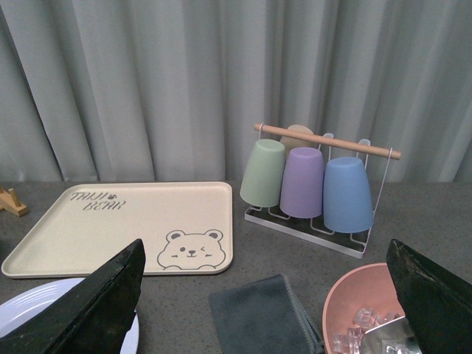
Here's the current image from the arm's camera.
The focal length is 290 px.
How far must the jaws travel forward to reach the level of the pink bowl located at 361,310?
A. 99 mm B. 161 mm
B
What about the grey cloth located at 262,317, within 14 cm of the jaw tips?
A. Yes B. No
B
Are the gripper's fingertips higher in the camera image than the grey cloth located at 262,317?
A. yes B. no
A
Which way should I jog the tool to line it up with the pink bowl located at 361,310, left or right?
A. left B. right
B
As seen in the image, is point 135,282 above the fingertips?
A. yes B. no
B
